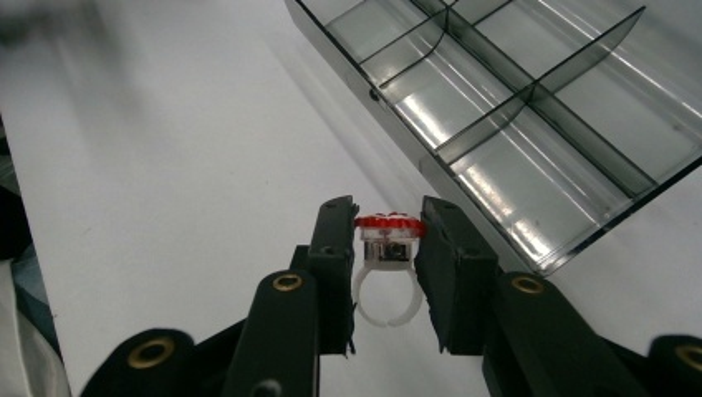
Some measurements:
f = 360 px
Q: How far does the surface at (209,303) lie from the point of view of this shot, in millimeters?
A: Approximately 173 millimeters.
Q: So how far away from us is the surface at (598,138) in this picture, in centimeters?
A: Approximately 15.4 centimeters.
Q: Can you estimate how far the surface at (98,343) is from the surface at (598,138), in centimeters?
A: Approximately 25.3 centimeters.
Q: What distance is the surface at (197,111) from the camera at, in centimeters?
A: Approximately 21.7 centimeters.
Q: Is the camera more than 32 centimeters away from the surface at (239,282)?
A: No.
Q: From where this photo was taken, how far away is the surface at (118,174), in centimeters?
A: Approximately 21.2 centimeters.
